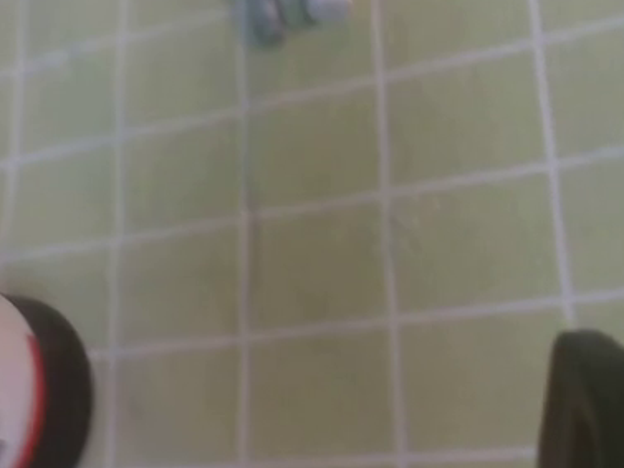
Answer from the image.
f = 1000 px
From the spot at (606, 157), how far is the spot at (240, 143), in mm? 113mm
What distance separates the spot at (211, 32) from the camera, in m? 0.345m
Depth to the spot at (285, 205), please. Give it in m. 0.313m
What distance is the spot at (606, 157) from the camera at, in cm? 27.9cm
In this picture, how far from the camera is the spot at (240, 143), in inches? 12.8in
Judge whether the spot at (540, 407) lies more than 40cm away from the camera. No
